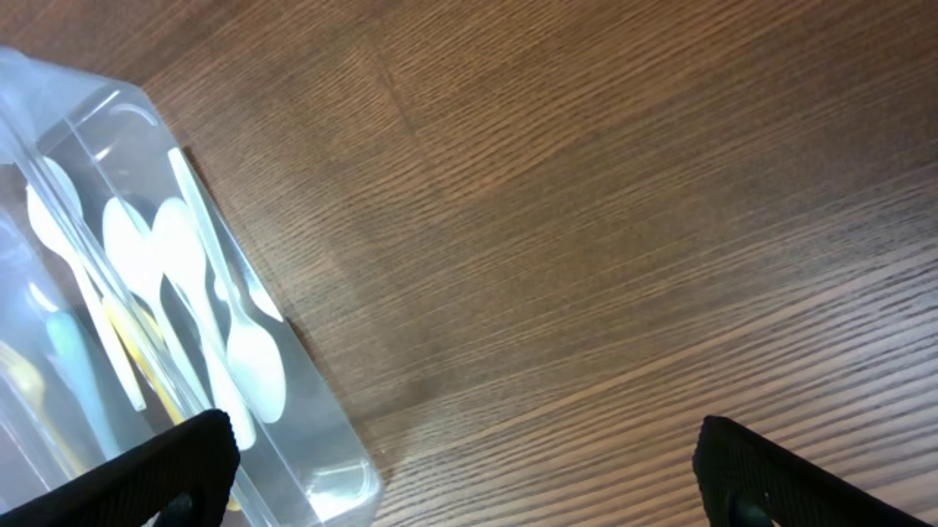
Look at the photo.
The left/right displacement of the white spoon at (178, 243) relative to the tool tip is 0.173 m left.
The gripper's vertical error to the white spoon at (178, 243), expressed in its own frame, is 0.036 m down.
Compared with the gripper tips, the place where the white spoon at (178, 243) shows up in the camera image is higher.
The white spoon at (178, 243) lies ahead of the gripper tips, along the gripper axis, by 0.188 m.
